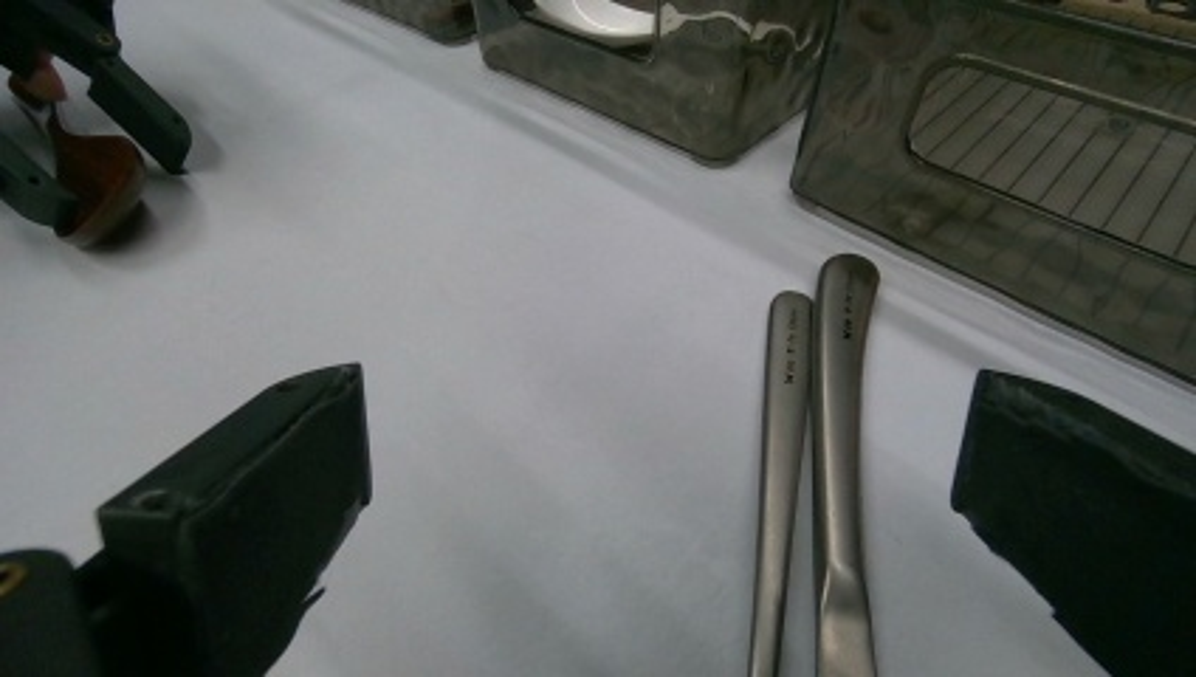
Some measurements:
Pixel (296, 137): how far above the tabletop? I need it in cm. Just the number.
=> 0.0
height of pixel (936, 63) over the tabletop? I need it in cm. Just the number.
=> 5.9
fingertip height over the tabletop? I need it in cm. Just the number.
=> 4.7
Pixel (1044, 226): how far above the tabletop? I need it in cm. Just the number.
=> 2.5
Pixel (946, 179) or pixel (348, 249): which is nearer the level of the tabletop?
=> pixel (348, 249)
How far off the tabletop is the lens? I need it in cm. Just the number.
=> 13.6
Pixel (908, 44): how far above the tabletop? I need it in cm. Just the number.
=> 6.1
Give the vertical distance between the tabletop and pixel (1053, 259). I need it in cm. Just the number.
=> 1.7
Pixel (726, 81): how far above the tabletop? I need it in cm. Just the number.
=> 3.3
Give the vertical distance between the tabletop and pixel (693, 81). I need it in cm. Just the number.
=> 3.1
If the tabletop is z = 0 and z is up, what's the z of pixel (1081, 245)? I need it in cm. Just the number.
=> 2.4
